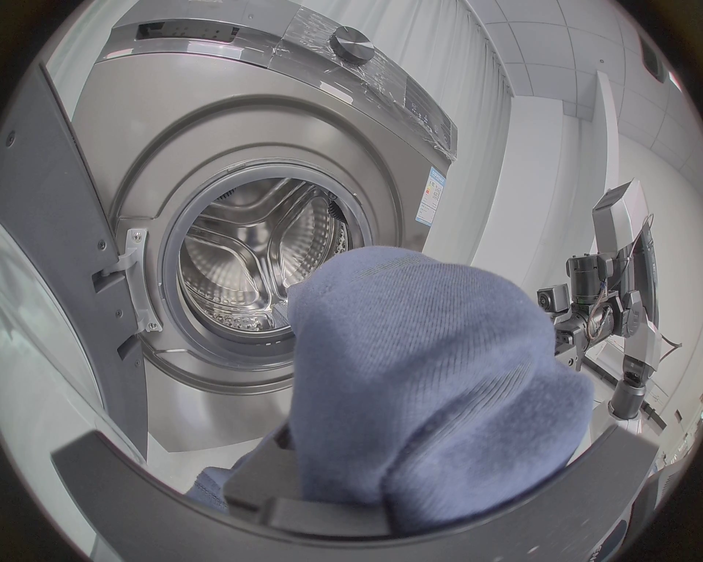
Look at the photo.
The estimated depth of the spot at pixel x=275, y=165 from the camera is 7.2 in.
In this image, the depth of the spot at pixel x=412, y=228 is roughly 14.0 in.
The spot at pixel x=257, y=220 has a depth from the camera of 17.7 in.
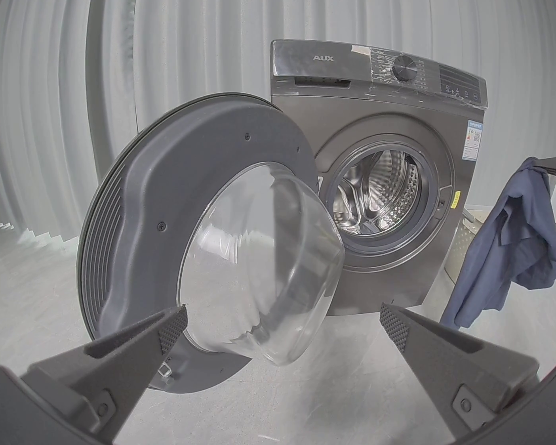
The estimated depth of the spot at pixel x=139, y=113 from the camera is 32.6 in.
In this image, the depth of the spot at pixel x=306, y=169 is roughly 14.4 in.
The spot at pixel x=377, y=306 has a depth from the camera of 27.7 in.
